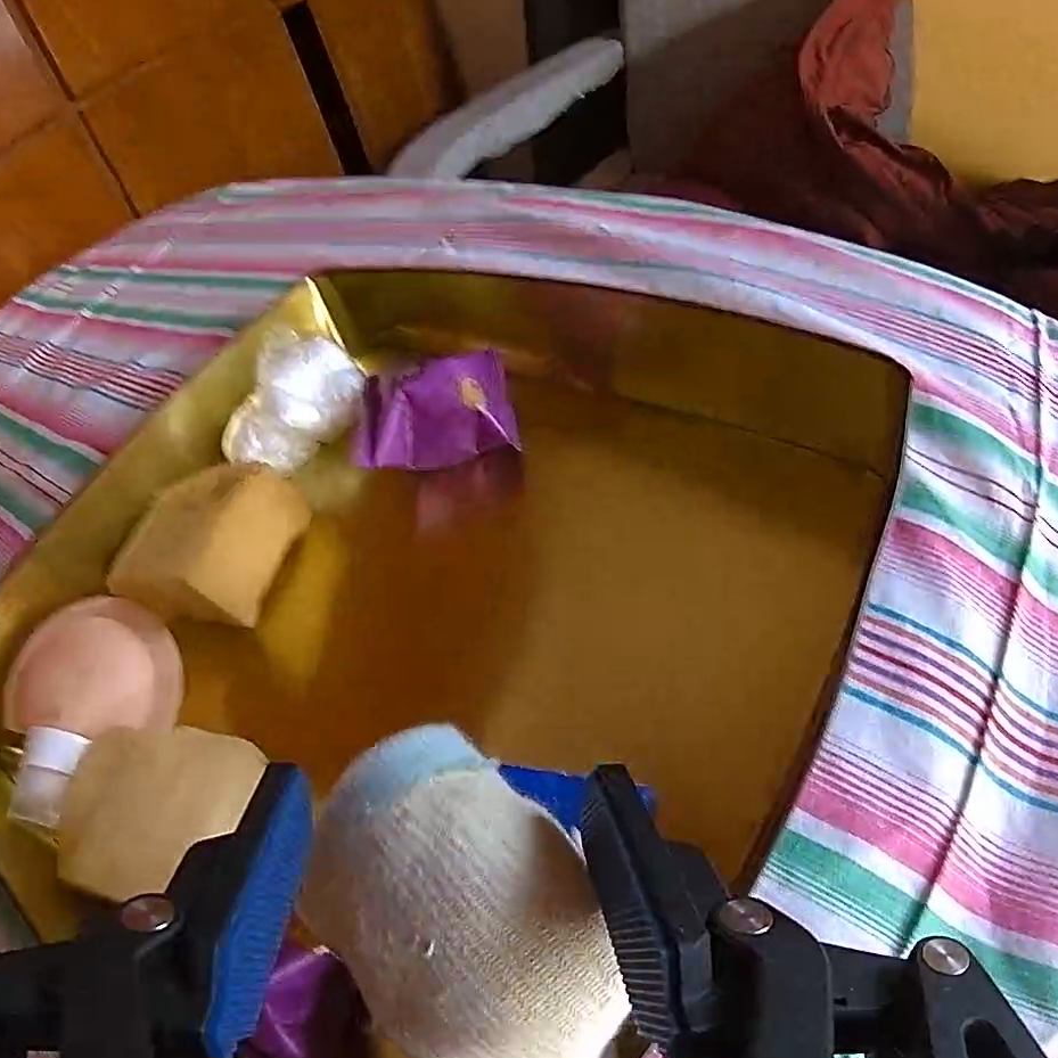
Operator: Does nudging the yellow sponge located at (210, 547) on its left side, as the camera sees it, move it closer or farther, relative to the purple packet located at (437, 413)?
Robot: closer
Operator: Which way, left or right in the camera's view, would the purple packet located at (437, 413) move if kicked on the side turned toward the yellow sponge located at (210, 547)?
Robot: right
